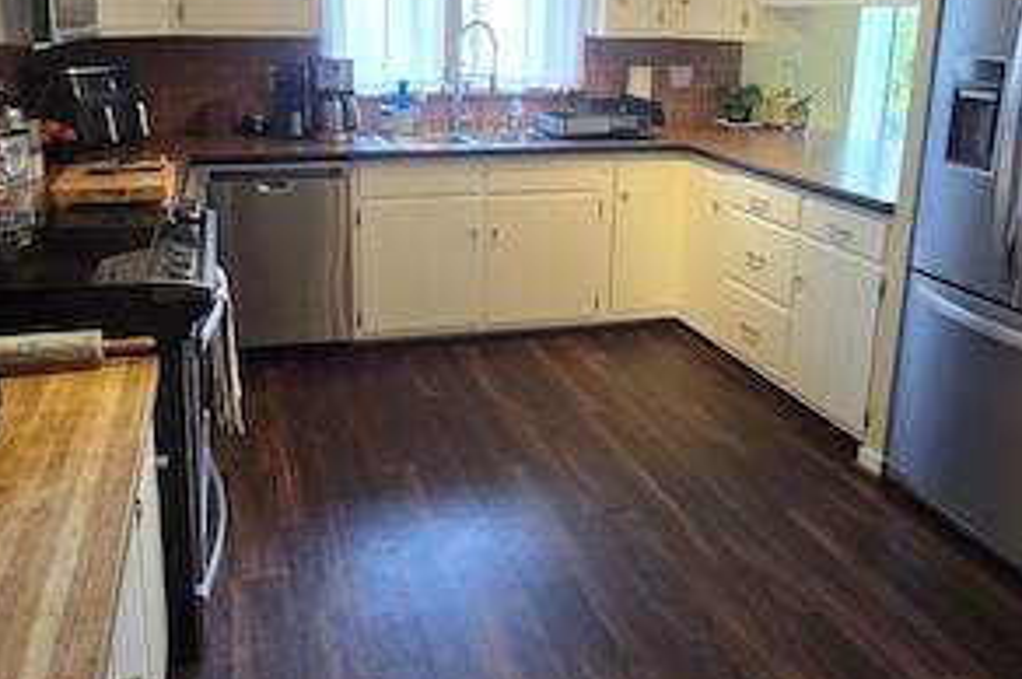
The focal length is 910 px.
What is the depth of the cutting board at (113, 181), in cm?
265.6
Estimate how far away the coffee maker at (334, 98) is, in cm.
409.0
